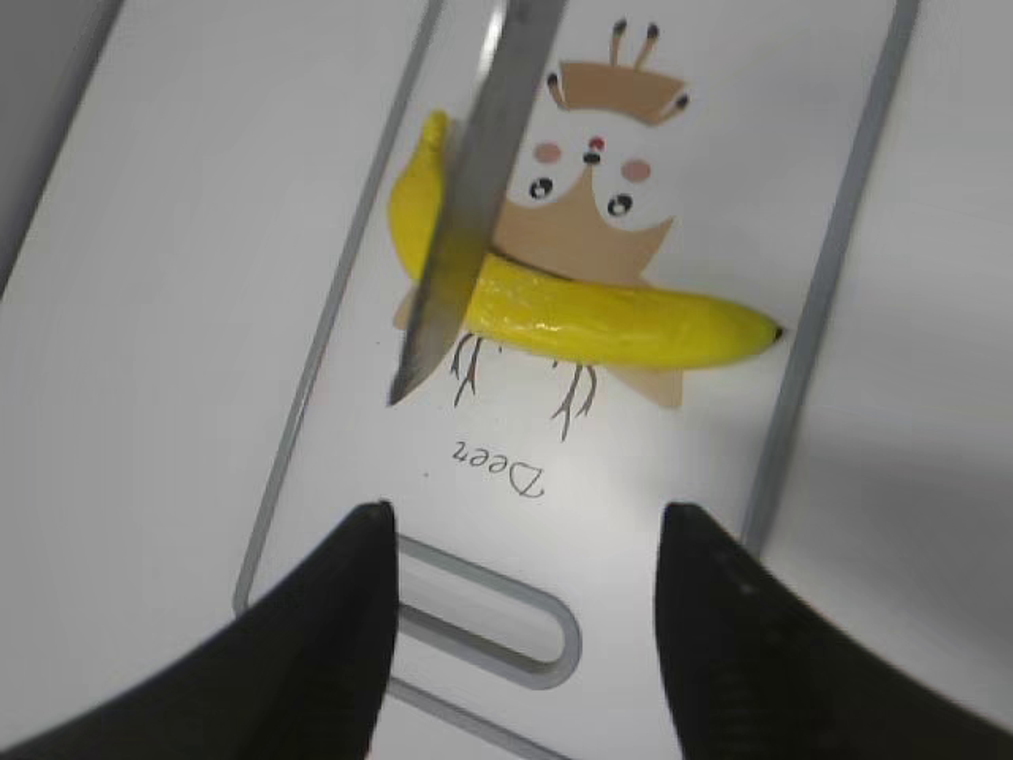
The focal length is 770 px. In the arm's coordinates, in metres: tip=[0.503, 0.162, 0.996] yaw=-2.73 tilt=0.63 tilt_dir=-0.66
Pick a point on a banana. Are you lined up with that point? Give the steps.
Banana: at (586, 323)
Going straight down, the gripper lands at: (689, 526)
Error right in the image ~ -0.034 m
Error up in the image ~ 0.080 m
Image right, in the arm's axes = (cos(yaw), sin(yaw)) = (cos(-2.73), sin(-2.73)) = (-0.916, -0.400)
Image up, in the arm's axes = (-sin(yaw), cos(yaw)) = (0.400, -0.916)
Move = error right * image right + error up * image up = -0.034 * (-0.916, -0.400) + 0.080 * (0.400, -0.916) = (0.063, -0.060) m
Target = tip + move = (0.503, 0.162) + (0.063, -0.060) = (0.566, 0.102) m
Distance to move = sqrt(0.063**2 + (-0.060)**2) = 0.087 m
Lined up (within 0.02 m)? 0.087 >= 0.02, so no
